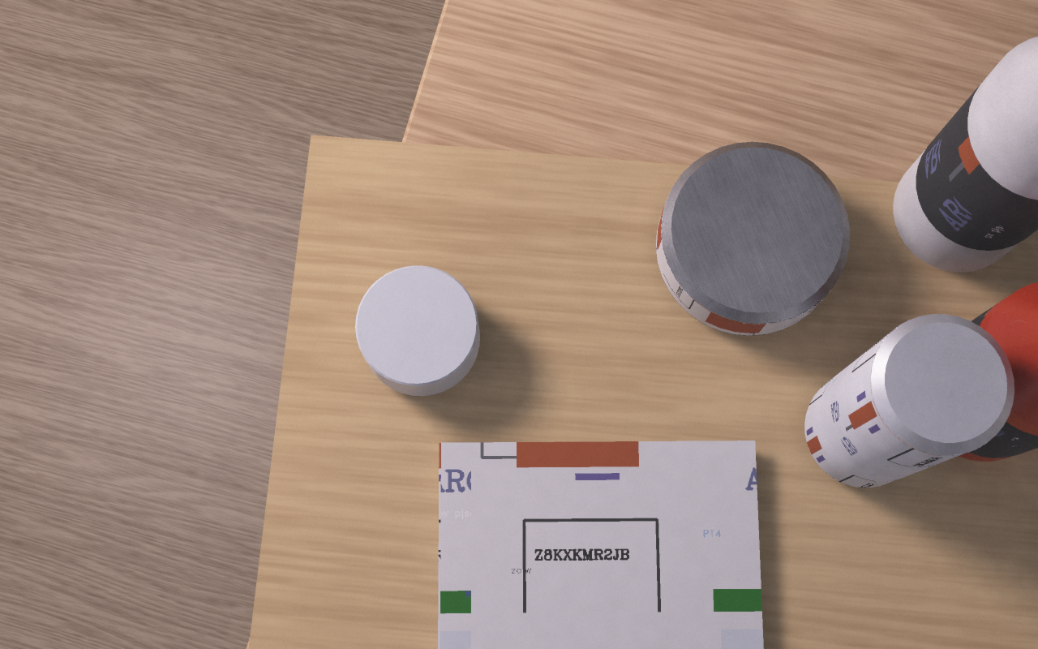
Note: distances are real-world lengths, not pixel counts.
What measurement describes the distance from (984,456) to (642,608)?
16.7 centimetres

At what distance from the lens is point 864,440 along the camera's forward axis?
1.826 ft

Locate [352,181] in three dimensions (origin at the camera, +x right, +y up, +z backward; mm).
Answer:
(-80, 68, -676)

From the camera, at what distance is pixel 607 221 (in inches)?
26.44

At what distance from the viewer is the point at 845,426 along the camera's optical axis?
571 millimetres

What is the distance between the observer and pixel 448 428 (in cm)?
65.1

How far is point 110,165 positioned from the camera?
4.836 feet

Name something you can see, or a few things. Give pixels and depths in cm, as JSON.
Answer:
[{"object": "cylinder", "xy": [418, 330], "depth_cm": 63.0}]

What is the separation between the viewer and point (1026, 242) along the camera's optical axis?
669 millimetres

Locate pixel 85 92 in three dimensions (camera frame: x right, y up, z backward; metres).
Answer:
(-0.456, 0.245, -1.491)

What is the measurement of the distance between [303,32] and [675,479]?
99.3 cm

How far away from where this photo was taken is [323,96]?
4.886ft

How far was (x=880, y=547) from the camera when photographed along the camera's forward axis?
0.640m

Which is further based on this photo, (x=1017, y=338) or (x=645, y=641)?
(x=645, y=641)

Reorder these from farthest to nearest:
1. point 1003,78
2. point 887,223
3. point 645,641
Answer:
point 887,223, point 645,641, point 1003,78

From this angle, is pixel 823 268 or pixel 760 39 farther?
pixel 760 39

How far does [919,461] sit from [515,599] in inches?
7.48

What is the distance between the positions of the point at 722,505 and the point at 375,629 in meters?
0.165
